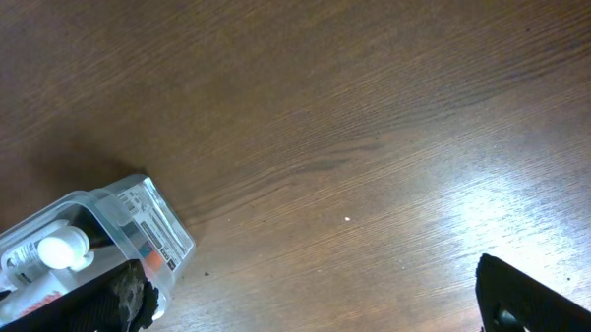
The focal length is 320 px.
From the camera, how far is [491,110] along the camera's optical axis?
299 millimetres

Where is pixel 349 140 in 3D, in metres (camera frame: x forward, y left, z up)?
(0.321, -0.054, 0.025)

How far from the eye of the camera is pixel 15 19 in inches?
12.60

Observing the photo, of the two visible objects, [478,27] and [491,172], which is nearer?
[478,27]

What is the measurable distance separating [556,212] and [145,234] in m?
0.407

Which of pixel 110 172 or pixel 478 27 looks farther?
pixel 110 172

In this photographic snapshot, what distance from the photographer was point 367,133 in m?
0.317

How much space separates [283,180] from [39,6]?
0.298 meters

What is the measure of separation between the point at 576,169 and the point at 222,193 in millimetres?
359

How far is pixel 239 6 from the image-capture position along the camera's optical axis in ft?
0.967

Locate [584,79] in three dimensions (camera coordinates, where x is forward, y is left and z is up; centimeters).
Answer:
(28.2, -26.2, 7.9)

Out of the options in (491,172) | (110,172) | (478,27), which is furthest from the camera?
(110,172)

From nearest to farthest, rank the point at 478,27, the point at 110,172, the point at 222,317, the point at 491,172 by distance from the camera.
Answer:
the point at 478,27 → the point at 491,172 → the point at 110,172 → the point at 222,317

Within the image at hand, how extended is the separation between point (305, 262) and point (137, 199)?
0.626ft

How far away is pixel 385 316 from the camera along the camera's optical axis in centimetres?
37.7

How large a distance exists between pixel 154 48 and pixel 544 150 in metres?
0.395

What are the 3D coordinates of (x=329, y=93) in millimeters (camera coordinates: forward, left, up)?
(310, -34, 70)

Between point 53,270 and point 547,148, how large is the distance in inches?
18.80

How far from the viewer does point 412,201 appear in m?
0.333

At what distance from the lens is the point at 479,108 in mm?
299

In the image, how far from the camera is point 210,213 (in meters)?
0.361

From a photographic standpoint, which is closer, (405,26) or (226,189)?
(405,26)

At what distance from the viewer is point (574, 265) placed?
0.334m
